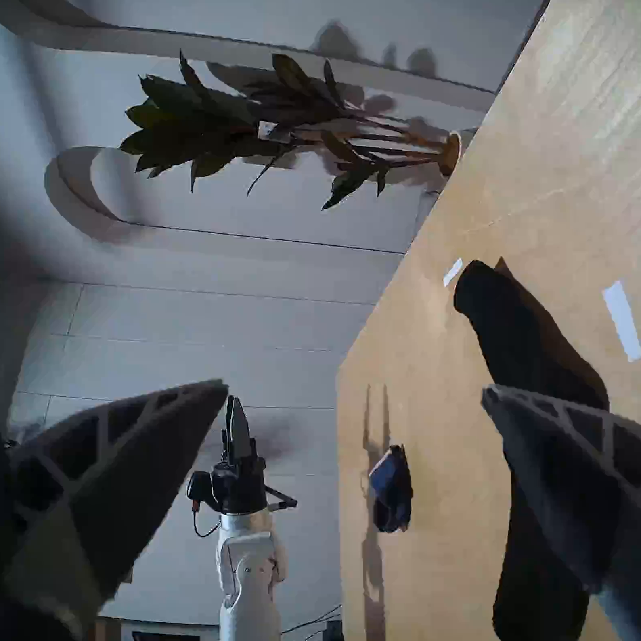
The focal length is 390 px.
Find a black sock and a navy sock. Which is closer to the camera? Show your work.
Black sock: at (512, 326), depth ~ 28.3 cm
Navy sock: at (387, 488), depth ~ 47.2 cm
Comparison: 28.3 < 47.2
Closer to the camera: black sock
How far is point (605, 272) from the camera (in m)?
0.22
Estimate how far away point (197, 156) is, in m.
1.47
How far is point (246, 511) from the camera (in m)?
0.55
